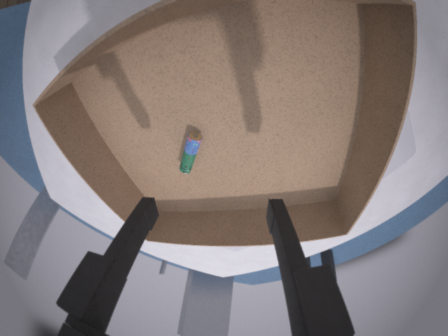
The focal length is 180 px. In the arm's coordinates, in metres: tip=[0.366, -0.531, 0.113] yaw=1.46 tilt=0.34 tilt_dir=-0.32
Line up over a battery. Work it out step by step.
Battery: pixel (190, 152)
Where the gripper would land: (219, 155)
Error right in the picture ≈ -0.028 m
Error up in the picture ≈ 0.015 m
Picture right, in the arm's axes = (cos(yaw), sin(yaw)) = (cos(1.46), sin(1.46)) = (0.111, 0.994)
Picture up, in the arm's axes = (-sin(yaw), cos(yaw)) = (-0.994, 0.111)
Move = error right · picture right + error up · picture up = -0.028 · (0.111, 0.994) + 0.015 · (-0.994, 0.111) = (-0.018, -0.026) m
Goal = tip + move = (0.366, -0.531) + (-0.018, -0.026) = (0.348, -0.557) m
Distance to move = √((-0.018)² + (-0.026)²) = 0.032 m
Already lined up (within 0.02 m)? 0.032 ≥ 0.02, so no
